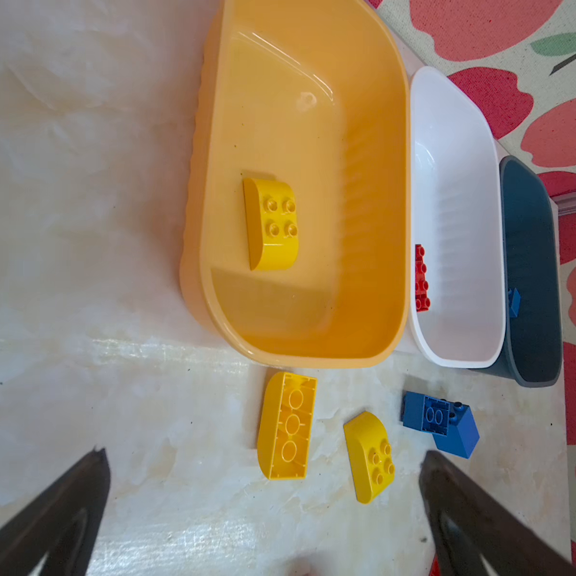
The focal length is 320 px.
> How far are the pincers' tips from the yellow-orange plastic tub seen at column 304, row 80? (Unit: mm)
My estimate: 286mm.
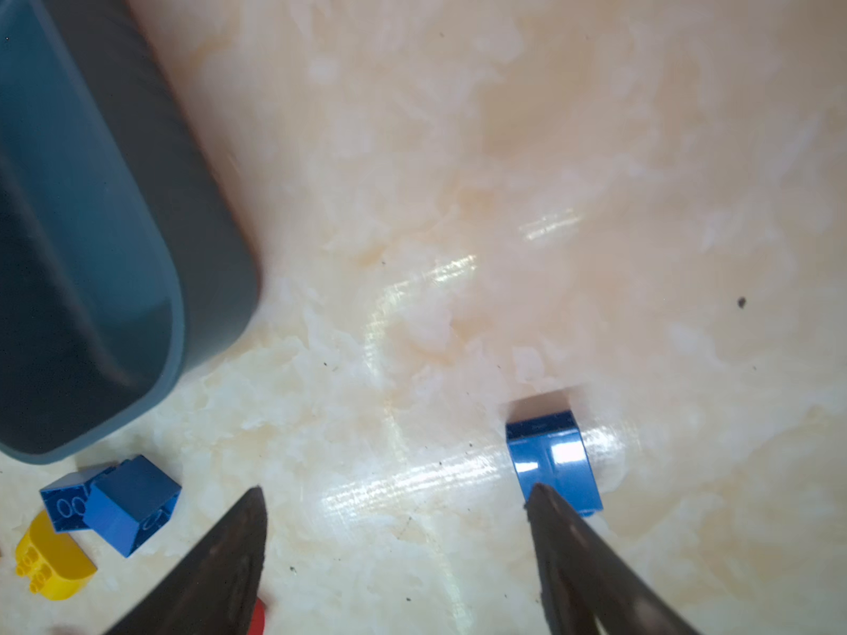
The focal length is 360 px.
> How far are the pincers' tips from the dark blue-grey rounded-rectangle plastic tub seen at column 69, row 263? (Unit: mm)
My estimate: 255mm.
